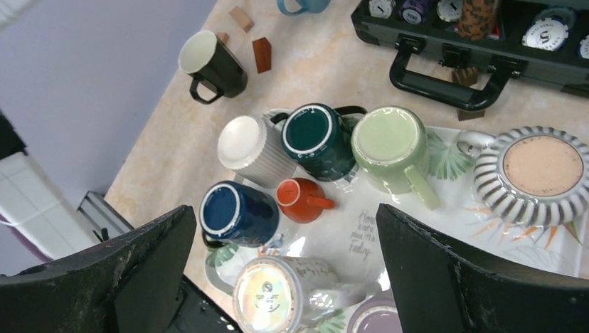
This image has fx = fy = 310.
Input: Can you tell if the tray seen at <351, 215> is closer to the camera than the spot at <315, 75>?
Output: yes
Input: Can you tell if the spot at <69, 181> is closer to the camera than the spot at <570, 128>?
Output: no
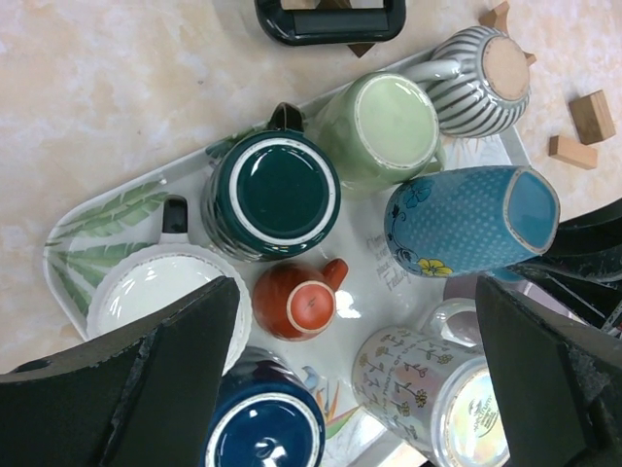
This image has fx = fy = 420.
Input: Can you tell if the spot at <500, 110> is closer to the camera than the small orange mug seen at <297, 302>?
Output: no
Input: Can you tell if the spot at <127, 420> is closer to the camera than the leaf-print tray seen at <82, 233>?
Output: yes
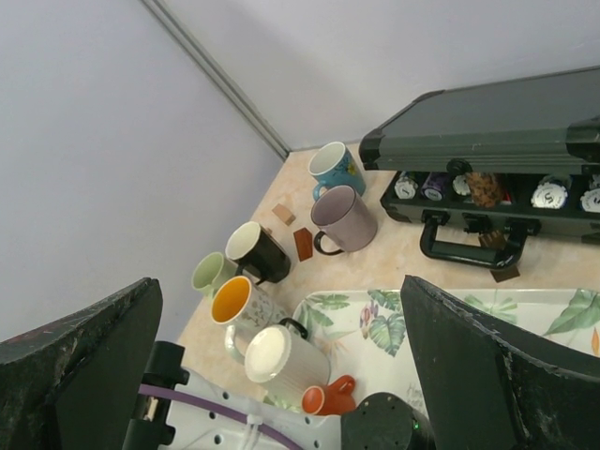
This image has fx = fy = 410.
Input: Can you tell if the spot at <322, 60> is closer to the camera than the open case seen at <532, 122>?
Output: no
Input: Can you tell if the spot at <297, 133> is closer to the camera than the spot at <303, 248>?
Output: no
